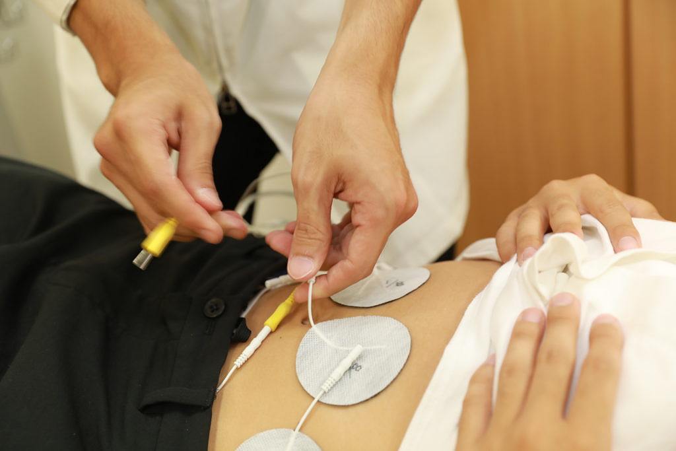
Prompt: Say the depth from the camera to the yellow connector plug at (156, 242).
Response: 60cm

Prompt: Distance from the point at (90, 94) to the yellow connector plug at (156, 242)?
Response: 32cm

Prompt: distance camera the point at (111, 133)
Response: 62cm

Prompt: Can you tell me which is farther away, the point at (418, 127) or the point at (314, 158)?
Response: The point at (418, 127)

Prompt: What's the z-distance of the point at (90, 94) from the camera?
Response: 87cm

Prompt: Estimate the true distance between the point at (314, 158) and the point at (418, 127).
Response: 28cm

